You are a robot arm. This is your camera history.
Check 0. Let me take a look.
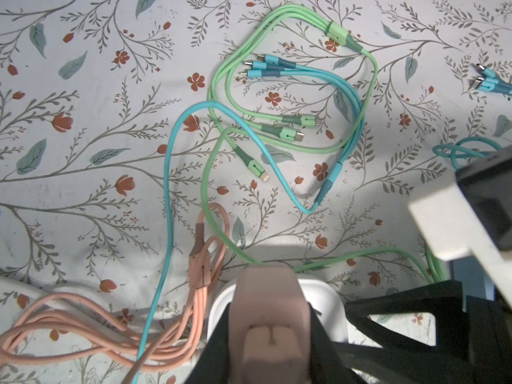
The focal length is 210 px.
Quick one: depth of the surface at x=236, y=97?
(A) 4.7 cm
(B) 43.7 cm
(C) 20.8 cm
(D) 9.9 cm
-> C
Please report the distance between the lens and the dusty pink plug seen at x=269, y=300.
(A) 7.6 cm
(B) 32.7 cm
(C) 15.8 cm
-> A
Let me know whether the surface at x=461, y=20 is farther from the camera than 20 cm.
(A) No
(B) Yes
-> B
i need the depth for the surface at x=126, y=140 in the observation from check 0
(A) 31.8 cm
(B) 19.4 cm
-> B
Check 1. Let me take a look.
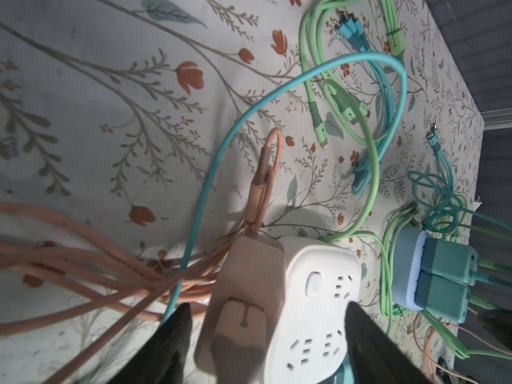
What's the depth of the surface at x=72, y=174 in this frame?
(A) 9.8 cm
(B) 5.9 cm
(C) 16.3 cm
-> A
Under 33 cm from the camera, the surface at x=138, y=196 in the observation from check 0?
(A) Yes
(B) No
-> A
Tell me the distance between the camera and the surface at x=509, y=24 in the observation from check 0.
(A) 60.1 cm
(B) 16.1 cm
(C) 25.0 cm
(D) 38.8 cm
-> C
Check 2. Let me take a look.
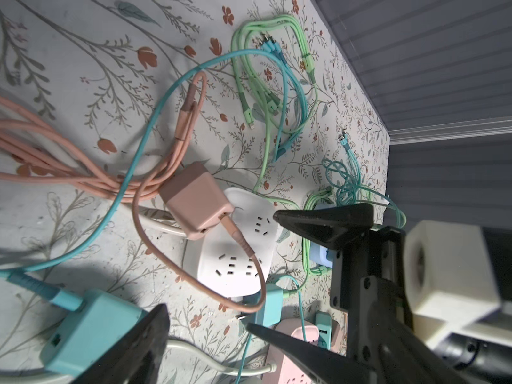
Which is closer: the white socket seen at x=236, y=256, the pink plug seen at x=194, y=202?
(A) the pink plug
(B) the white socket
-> A
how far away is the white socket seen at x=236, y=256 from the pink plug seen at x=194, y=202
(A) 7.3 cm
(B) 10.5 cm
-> A
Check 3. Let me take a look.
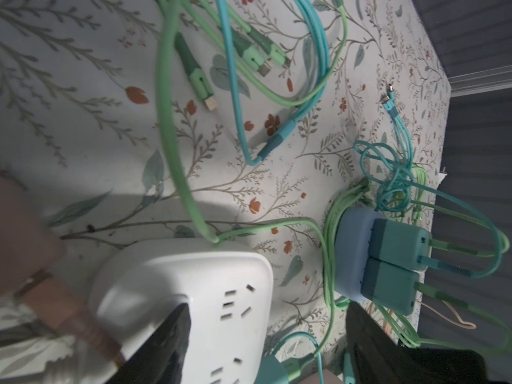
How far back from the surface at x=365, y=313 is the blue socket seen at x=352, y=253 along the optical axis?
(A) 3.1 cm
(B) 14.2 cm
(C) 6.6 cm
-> B
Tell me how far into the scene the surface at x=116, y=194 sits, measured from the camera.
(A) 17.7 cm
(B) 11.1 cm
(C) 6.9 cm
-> B
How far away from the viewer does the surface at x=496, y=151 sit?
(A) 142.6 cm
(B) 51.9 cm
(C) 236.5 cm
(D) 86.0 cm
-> B
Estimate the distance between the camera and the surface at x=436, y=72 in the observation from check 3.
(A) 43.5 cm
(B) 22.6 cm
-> A
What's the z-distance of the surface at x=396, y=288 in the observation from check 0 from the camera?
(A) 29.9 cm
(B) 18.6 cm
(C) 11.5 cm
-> B
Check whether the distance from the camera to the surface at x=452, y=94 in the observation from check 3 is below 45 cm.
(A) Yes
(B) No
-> B
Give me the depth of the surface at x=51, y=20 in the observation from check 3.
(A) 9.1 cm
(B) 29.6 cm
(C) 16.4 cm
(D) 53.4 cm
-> A
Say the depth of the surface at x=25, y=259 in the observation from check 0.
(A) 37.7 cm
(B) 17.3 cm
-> B
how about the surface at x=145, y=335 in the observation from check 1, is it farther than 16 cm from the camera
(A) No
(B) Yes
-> A
